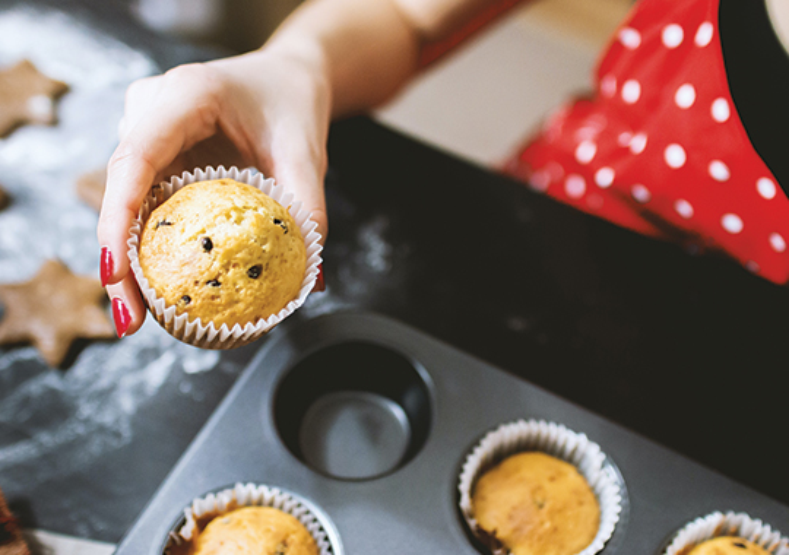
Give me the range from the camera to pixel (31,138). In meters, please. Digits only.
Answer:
0.430
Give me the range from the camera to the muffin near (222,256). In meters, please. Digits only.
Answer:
0.301
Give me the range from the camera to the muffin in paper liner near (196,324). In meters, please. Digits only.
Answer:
0.302
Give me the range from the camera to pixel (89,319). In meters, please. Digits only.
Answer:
0.371
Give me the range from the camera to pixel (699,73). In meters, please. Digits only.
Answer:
0.393
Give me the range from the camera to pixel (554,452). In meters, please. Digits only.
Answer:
0.360
